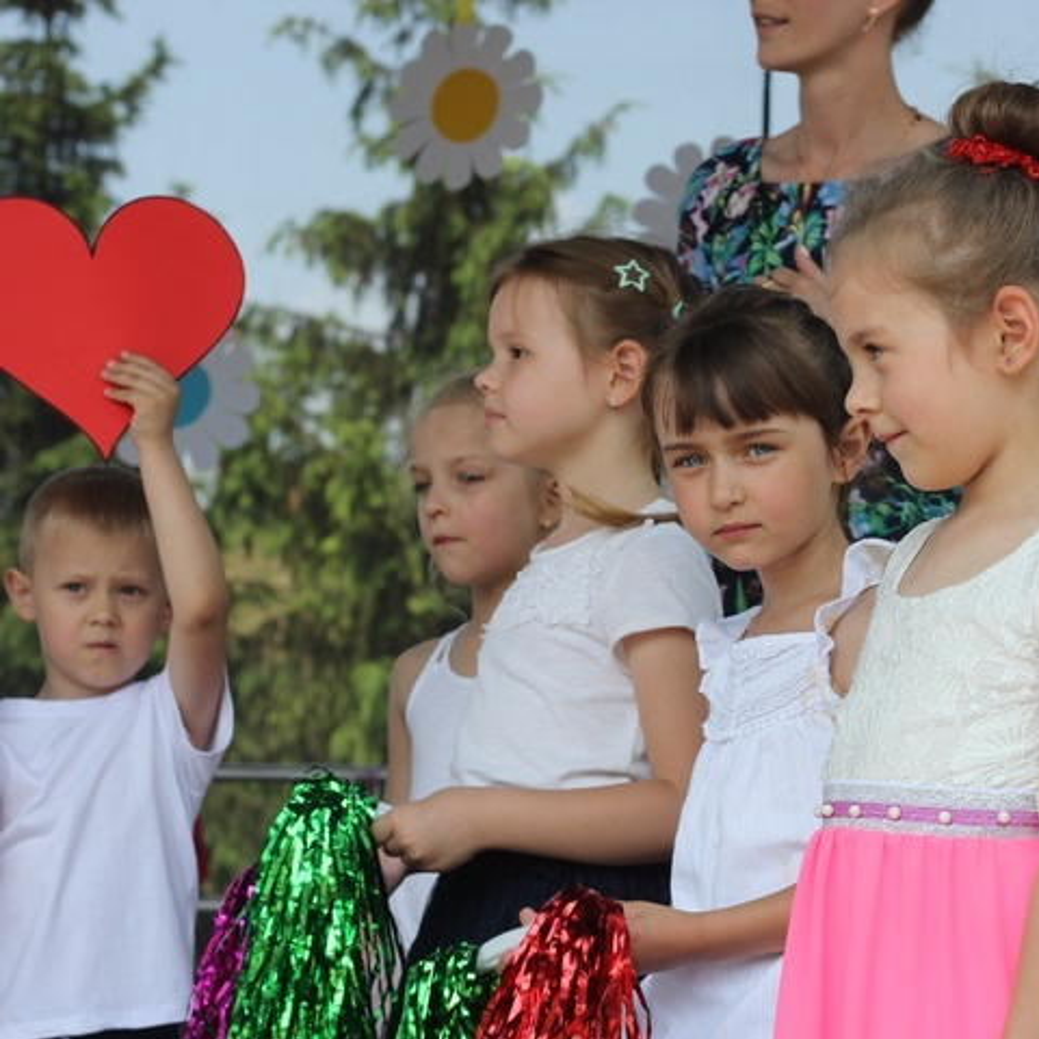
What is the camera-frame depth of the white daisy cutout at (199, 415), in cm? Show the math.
Edges: (130, 464), (246, 349)
Actual size across the line of sight ~ 35.4 cm
Size in pixels = sqrt((246 - 130)**2 + (464 - 349)**2) = 163 px
Focal length ~ 4270 px
Distance from the camera = focal length * actual size / size in pixels = 4270 * 35.4 / 163 = 927.3 cm
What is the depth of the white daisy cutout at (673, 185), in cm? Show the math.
Edges: (721, 136), (660, 245)
Actual size across the line of sight ~ 24.6 cm
Size in pixels = sqrt((721 - 660)**2 + (245 - 136)**2) = 125 px
Distance from the camera = focal length * actual size / size in pixels = 4270 * 24.6 / 125 = 840.3 cm
